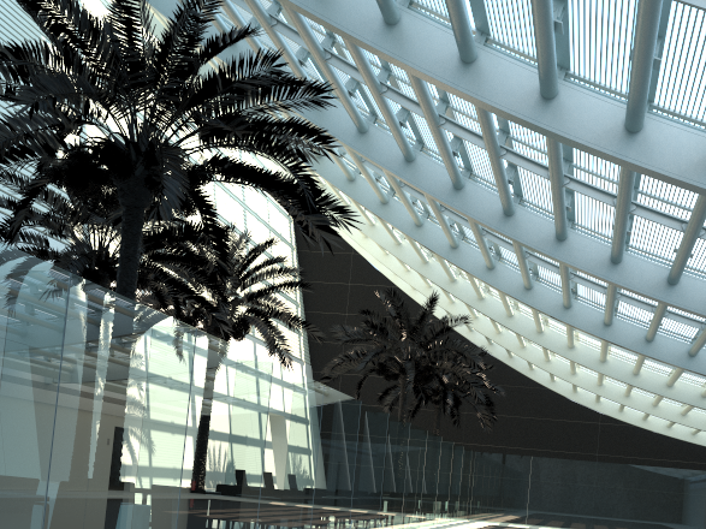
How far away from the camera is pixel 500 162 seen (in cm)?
1479

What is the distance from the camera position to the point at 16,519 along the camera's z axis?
8060mm

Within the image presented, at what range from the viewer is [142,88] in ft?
38.8

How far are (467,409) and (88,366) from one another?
33382 mm

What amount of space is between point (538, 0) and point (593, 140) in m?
2.30

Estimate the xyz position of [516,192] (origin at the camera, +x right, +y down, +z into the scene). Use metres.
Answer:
(2.68, -1.15, 17.35)

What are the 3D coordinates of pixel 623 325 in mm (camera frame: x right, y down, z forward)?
(5858, 1298, 22479)

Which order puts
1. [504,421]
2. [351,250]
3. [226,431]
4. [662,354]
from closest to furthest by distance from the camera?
[226,431] < [662,354] < [504,421] < [351,250]

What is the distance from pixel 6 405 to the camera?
794cm

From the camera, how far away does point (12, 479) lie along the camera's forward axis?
8011mm

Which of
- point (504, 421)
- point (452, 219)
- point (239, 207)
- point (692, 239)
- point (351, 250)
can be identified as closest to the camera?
point (692, 239)

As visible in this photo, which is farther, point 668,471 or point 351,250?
point 351,250

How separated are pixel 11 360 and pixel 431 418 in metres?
34.6

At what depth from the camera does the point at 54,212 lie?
17199 mm

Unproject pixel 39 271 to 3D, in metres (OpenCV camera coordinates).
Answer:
(-2.43, 0.07, 8.38)

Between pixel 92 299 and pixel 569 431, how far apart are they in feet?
110

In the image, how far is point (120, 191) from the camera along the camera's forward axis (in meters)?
12.6

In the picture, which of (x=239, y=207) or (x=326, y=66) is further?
(x=239, y=207)

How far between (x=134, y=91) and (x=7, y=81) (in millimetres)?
1603

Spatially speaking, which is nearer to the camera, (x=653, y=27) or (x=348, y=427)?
(x=653, y=27)

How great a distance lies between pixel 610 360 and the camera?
28304 millimetres

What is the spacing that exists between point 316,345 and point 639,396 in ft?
47.8

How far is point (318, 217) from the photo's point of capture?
12.0 meters
